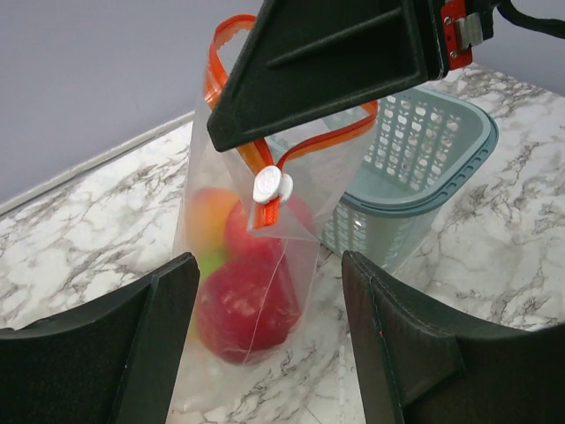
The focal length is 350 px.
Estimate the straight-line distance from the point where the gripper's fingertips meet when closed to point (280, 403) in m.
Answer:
0.288

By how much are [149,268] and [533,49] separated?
2.635 feet

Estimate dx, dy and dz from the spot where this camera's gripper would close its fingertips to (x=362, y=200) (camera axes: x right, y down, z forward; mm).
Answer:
(77, -33, 165)

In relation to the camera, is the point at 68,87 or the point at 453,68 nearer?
the point at 453,68

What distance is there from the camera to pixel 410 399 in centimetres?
7.3

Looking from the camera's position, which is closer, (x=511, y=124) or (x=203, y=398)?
(x=203, y=398)

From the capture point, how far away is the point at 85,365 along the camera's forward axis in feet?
0.213

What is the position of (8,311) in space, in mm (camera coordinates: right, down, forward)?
(-385, 131, 475)

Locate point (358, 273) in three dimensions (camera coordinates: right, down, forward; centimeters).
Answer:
(2.6, 2.0, 12.1)

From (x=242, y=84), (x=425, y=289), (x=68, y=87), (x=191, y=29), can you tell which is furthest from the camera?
(x=191, y=29)

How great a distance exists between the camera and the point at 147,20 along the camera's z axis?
589mm

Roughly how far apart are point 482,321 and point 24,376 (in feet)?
0.284

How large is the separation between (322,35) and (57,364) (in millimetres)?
119

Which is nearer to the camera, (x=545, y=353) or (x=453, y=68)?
(x=545, y=353)

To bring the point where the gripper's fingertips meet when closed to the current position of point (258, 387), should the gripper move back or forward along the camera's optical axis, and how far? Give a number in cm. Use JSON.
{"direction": "forward", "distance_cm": 23.4}

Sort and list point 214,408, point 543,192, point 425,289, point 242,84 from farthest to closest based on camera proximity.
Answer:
point 543,192 > point 425,289 > point 214,408 > point 242,84

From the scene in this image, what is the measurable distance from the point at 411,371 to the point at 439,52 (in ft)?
0.314

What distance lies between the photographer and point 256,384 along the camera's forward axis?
15.15 inches

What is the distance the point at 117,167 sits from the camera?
643mm

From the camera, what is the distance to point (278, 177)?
0.137 m

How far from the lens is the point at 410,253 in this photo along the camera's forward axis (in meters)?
0.467

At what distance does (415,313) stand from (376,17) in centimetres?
9.5

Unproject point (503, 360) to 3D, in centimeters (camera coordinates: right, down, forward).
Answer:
(2.9, 1.9, 4.6)

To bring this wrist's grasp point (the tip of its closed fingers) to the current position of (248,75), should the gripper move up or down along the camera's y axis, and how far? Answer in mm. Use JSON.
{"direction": "up", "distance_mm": 70}

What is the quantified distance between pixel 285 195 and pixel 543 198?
1.719 ft

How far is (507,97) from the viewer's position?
0.653m

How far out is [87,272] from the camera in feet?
1.646
